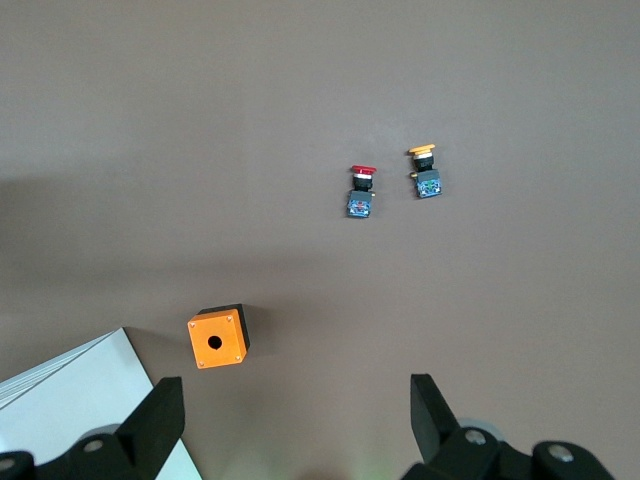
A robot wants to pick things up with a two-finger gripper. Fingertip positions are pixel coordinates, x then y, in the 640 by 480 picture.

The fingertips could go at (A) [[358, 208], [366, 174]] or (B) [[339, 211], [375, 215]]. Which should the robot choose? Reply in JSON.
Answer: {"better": "B", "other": "too_narrow"}

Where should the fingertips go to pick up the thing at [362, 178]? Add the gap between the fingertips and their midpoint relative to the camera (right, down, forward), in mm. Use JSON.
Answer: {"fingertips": [[344, 189], [377, 193]], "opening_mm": 53, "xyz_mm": [61, -78, 608]}

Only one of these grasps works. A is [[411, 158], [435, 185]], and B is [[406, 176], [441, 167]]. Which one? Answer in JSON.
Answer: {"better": "B", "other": "too_narrow"}

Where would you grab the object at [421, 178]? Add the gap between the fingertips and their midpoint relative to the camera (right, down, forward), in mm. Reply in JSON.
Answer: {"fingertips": [[406, 175], [441, 169]], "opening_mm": 54, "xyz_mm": [158, -108, 601]}

